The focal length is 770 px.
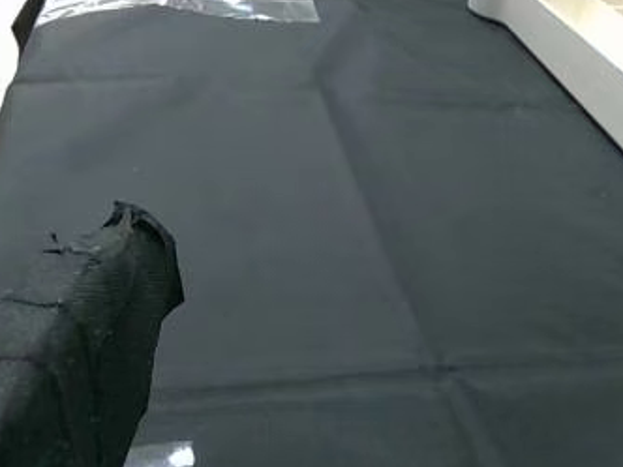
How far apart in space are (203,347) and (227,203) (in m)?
0.081

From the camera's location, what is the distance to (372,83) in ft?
1.368

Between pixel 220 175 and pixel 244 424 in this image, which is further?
pixel 220 175

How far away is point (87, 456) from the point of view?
0.264 feet

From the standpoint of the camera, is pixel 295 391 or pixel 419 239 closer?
pixel 295 391

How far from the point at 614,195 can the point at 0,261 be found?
249 mm

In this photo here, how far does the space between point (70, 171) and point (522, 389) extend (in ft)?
0.614

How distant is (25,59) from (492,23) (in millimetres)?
318

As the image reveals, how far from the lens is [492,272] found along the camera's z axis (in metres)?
0.280

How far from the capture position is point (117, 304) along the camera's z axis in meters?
0.087

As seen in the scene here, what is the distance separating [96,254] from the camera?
0.088 metres

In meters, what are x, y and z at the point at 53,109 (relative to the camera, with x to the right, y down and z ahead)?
(-0.114, -0.055, 0.350)

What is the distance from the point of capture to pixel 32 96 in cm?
36.0

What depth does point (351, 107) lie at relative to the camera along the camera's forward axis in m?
0.387

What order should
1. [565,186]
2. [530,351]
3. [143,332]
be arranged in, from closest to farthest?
[143,332], [530,351], [565,186]

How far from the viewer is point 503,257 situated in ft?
0.944

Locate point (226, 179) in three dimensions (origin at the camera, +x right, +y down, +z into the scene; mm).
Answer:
(-34, -22, 316)

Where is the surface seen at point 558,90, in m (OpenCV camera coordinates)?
(0.145, -0.083, 0.442)

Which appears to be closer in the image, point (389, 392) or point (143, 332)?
point (143, 332)

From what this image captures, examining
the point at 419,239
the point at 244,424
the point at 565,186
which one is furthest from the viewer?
the point at 565,186

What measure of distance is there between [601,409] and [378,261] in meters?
0.090

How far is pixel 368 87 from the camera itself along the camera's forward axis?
411 millimetres

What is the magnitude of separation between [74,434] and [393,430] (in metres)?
0.145
